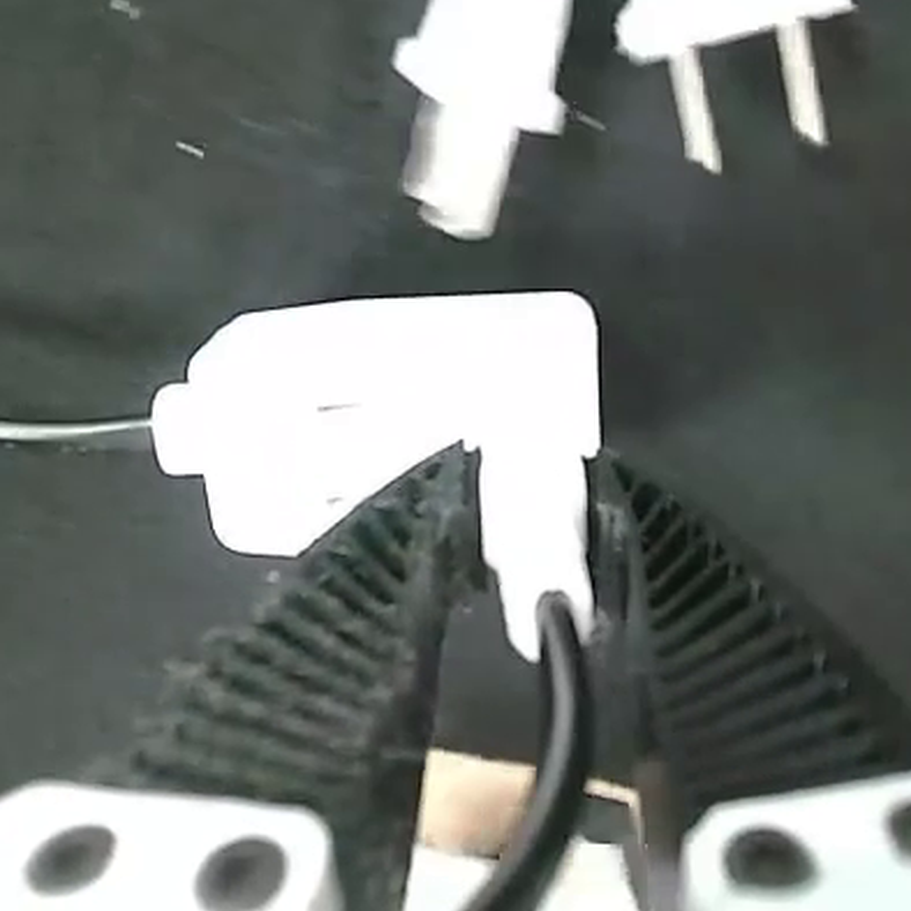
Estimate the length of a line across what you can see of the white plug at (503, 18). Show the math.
Actual size ≈ 1.8 cm
Edge pixels: (425, 7), (565, 28)
Size in pixels = √((565 - 425)² + (28 - 7)²) = 142 px
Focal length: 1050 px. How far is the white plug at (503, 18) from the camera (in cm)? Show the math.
Depth = focal length × actual size / size in pixels = 1050 × 1.8 / 142 = 13.3 cm
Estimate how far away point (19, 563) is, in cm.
17.0
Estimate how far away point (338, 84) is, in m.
0.136
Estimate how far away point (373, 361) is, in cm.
13.3
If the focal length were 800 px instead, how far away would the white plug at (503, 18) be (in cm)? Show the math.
Depth = focal length × actual size / size in pixels = 800 × 1.8 / 142 = 10.1 cm
